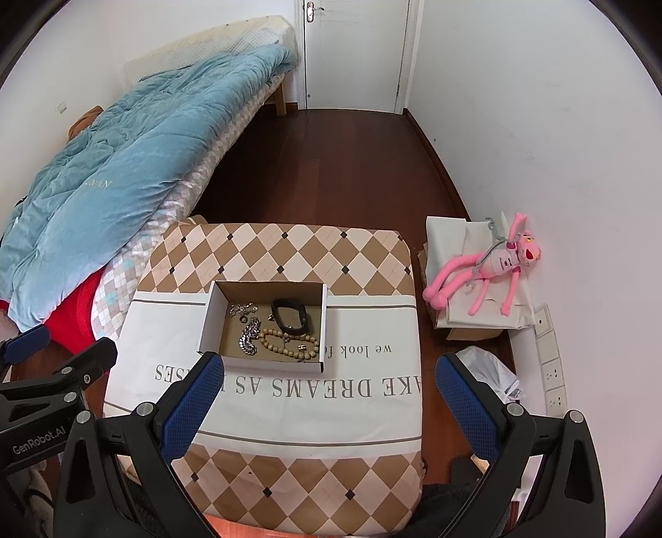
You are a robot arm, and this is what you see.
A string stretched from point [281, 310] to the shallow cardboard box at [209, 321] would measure one hundred twenty-six millimetres.
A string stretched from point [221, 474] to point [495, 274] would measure nine hundred one millimetres.
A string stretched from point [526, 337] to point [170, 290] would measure one thousand twenty-nine millimetres.
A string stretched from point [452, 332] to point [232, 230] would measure six hundred ninety-seven millimetres.
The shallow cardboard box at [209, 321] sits three hundred fifty-six millimetres from the camera.
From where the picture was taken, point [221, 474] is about two hundred eighty-one millimetres away.
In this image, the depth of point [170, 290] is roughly four hundred forty-six millimetres.
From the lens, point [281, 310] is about four hundred twenty-nine millimetres away.
